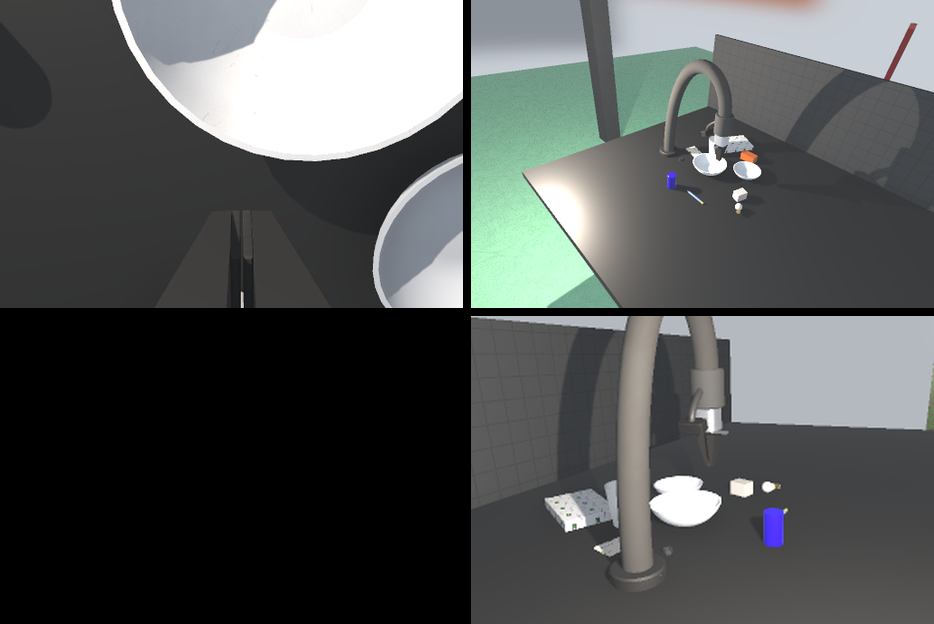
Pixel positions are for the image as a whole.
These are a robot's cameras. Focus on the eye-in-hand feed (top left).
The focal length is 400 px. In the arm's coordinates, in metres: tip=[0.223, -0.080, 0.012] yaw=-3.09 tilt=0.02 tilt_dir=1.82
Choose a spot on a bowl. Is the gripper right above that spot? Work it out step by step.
Bowl: at (320, 2)
Where the gripper would land: (240, 129)
Error right in the image: about 0.038 m
Error up in the image: about 0.049 m
Image right, in the arm's axes = (cos(yaw), sin(yaw)) = (cos(-3.09), sin(-3.09)) = (-0.999, -0.052)
Image up, in the arm's axes = (-sin(yaw), cos(yaw)) = (0.052, -0.999)
Move = error right * image right + error up * image up = 0.038 * (-0.999, -0.052) + 0.049 * (0.052, -0.999) = (-0.035, -0.051) m
Target = tip + move = (0.223, -0.080) + (-0.035, -0.051) = (0.188, -0.131) m
Length of the move = sqrt((-0.035)^2 + (-0.051)^2) = 0.062 m
Lined up (within 0.02 m)? 0.062 >= 0.02, so no
